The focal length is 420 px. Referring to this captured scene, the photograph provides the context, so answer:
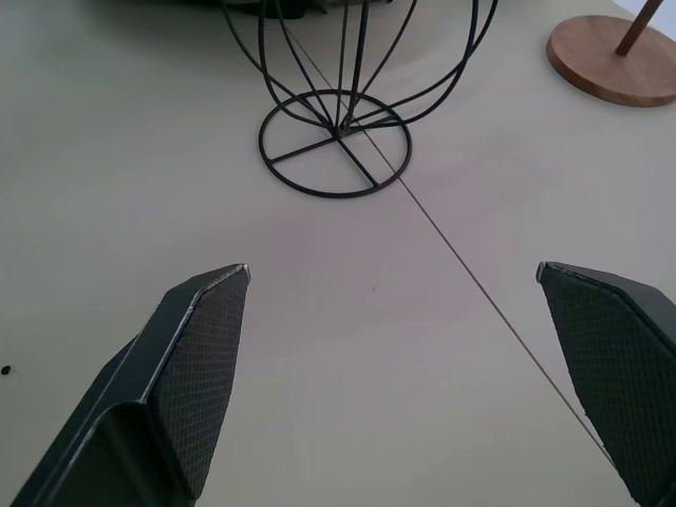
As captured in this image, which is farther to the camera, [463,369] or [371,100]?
[371,100]

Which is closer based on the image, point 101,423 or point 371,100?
point 101,423

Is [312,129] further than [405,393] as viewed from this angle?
Yes

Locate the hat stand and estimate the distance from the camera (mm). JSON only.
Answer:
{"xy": [338, 127], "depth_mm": 333}

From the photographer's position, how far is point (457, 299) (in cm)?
25.7

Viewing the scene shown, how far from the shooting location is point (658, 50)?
427mm

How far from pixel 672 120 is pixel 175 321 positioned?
0.487 metres

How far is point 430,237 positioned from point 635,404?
22.0 centimetres

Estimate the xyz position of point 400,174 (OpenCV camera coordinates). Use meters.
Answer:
(0.052, -0.059, 0.316)

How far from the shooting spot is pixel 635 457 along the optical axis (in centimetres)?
6.8

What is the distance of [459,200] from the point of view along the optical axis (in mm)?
306

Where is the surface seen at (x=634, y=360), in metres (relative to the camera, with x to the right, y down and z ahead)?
(0.050, 0.018, 0.068)

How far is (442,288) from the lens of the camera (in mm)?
261

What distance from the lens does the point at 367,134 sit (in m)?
0.338

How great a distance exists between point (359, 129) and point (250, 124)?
0.088 metres

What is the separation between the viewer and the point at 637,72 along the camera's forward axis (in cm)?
40.7

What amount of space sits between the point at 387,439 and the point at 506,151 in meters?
0.250

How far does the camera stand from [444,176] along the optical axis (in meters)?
0.318
